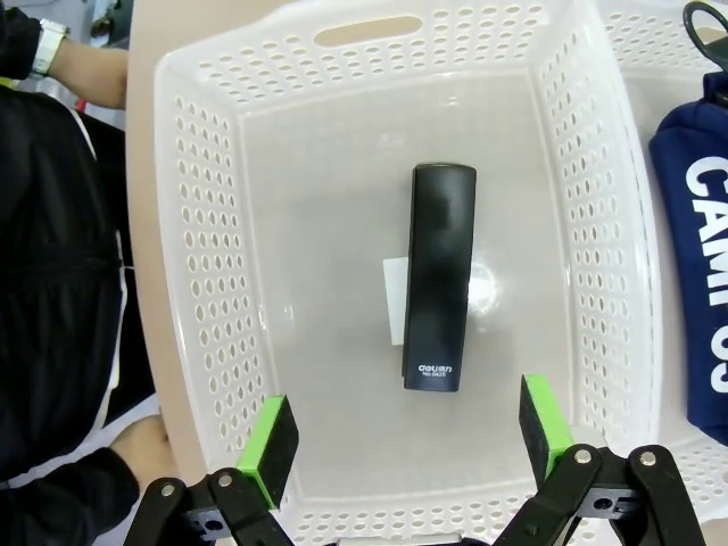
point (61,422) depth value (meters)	0.266
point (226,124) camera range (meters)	0.228
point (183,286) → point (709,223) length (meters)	0.289
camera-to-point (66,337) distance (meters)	0.261
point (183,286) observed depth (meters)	0.179
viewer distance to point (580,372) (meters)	0.221
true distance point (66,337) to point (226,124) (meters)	0.207
